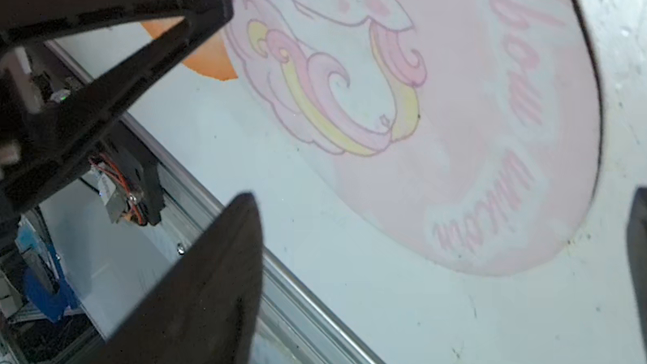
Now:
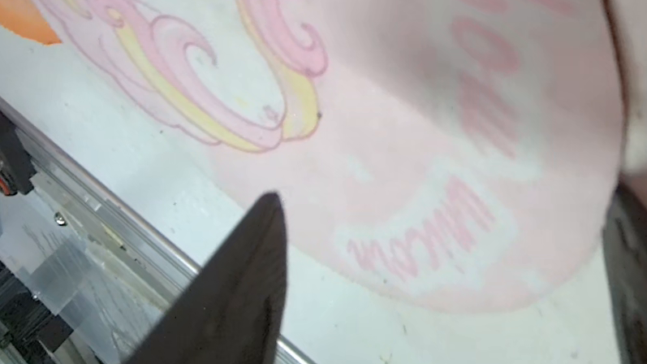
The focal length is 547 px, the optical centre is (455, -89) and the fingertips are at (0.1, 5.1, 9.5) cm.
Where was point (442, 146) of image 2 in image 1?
[499, 125]
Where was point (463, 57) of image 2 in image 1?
[509, 60]
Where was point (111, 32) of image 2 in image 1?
[278, 66]
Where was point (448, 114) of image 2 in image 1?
[502, 100]
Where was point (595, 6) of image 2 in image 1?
[575, 22]
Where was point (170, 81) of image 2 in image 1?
[313, 103]
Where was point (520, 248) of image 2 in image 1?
[551, 200]
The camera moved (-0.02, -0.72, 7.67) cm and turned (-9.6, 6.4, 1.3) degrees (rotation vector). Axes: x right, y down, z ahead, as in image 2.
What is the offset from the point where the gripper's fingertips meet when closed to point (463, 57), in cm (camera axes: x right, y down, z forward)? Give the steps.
Match in image 1: (509, 60)
Lens distortion: small, but non-square pixels can throw off triangulation
Depth by eye ≈ 10.0 cm
Right of the camera ≈ 0.1 cm
Down from the camera ≈ 2.5 cm
Offset = (right, down, depth) − fingertips = (0.1, 2.5, 10.0) − (0.1, 5.1, 9.5) = (0.0, -2.6, 0.5) cm
Is that point where the fingertips would close? no
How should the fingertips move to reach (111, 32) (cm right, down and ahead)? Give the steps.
Match in image 1: (278, 66)
Lens distortion: small
Corrected for the turn = (278, 66) rotated by (9.6, -6.4, -1.3) degrees = (218, -20)
Disparity in x = 218 − 111 = 107 px
Pixels from centre = 218 − 455 = -237 px
Depth = (focal length × move right − pixels from centre × move ahead) ÷ disparity = (547 × (-0.02) − (-237) × 7.67) ÷ 107 = (-10.94 − (-1817.79)) ÷ 107 = 1806.85 ÷ 107 = 16.9 cm
Right of the camera ≈ -10.6 cm
Down from the camera ≈ 3.5 cm
Offset = (right, down, depth) − fingertips = (-10.6, 3.5, 16.9) − (0.1, 5.1, 9.5) = (-10.7, -1.6, 7.4) cm
Is that point where the fingertips would close? no
